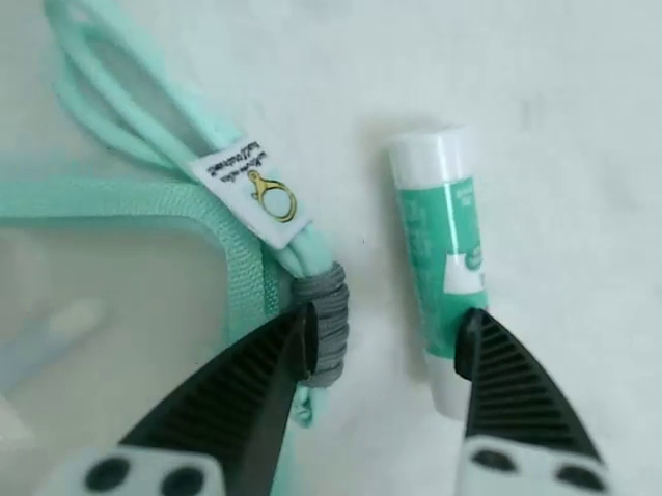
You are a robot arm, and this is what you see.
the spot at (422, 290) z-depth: 138 mm
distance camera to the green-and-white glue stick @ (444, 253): 130 mm
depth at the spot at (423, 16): 122 mm
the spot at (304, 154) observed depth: 137 mm
